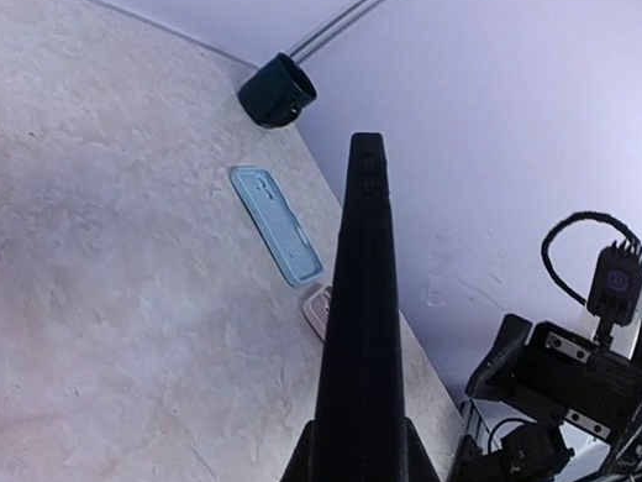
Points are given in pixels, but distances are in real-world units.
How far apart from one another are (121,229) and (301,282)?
21.7 cm

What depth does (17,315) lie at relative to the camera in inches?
8.18

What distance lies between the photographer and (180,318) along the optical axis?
1.044ft

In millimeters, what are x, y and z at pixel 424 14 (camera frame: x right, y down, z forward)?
(185, -415, 710)

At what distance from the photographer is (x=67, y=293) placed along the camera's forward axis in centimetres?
24.5

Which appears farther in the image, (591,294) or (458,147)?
(458,147)

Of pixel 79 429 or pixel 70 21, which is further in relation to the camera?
pixel 70 21

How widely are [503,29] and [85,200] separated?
69.6 centimetres

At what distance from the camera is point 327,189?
28.19 inches

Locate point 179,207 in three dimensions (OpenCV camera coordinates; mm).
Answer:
(-129, -30, 385)

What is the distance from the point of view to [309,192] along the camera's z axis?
25.43 inches

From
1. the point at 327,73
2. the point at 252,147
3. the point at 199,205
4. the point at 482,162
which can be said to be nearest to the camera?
the point at 199,205

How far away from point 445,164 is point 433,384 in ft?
1.203

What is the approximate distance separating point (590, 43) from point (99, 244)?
0.759 m

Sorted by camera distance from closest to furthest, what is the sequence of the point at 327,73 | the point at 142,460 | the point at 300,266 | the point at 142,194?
the point at 142,460 < the point at 142,194 < the point at 300,266 < the point at 327,73

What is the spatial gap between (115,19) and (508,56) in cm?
61.1

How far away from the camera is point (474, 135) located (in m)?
0.693

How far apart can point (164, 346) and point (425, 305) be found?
1.803 feet

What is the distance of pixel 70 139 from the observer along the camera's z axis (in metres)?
0.307

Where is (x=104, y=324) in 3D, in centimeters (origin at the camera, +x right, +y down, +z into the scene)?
(-14.1, 5.5, 25.8)

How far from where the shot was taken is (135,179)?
352mm

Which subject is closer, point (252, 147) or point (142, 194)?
point (142, 194)

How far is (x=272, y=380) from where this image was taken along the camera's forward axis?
0.365 metres
